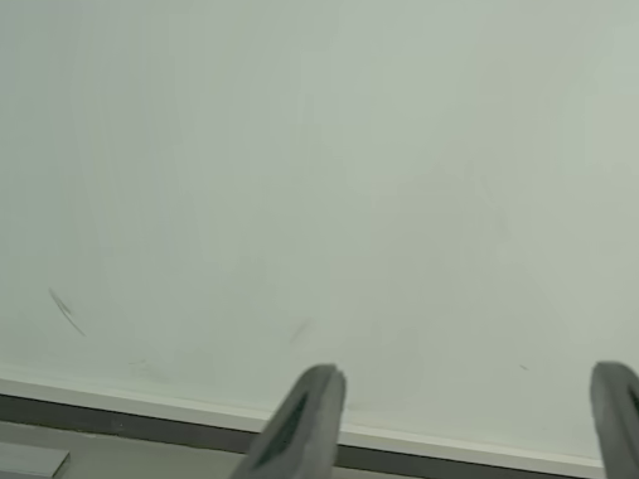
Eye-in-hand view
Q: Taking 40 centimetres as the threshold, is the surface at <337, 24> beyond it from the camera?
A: yes
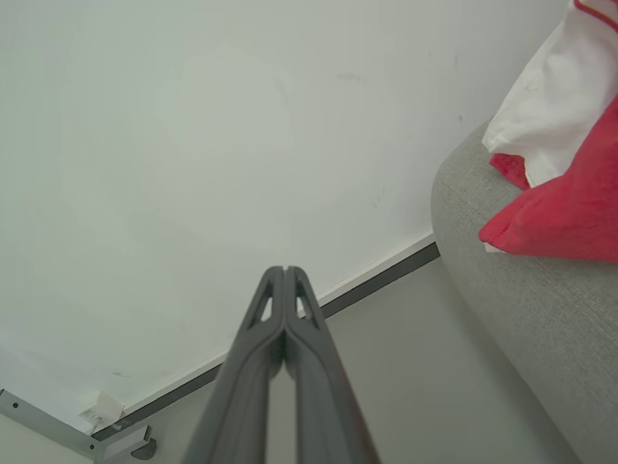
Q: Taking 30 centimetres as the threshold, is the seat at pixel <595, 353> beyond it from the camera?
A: no
